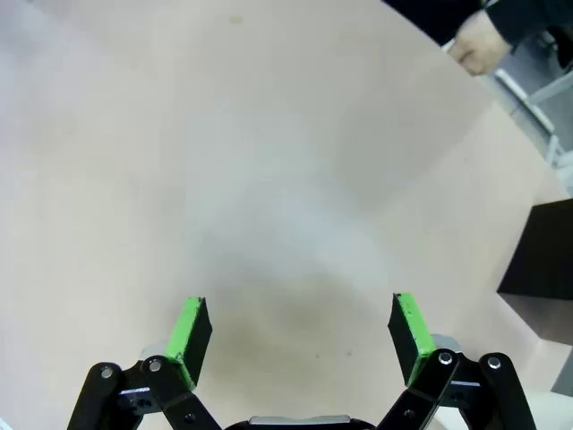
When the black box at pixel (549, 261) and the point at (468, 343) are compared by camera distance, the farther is the point at (468, 343).
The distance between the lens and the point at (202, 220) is 9.6 inches.
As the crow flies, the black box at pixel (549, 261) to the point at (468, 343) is 4.4 inches.
